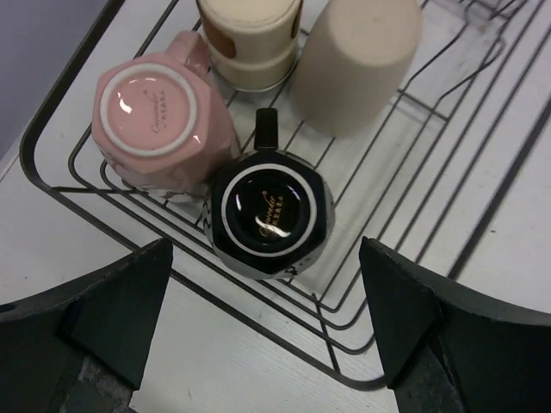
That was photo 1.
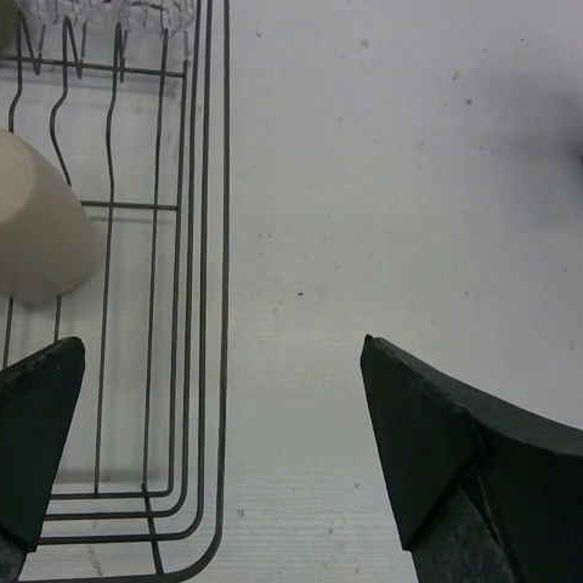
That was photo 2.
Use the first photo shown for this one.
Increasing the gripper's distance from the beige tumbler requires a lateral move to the left.
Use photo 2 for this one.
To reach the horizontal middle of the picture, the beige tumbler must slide right.
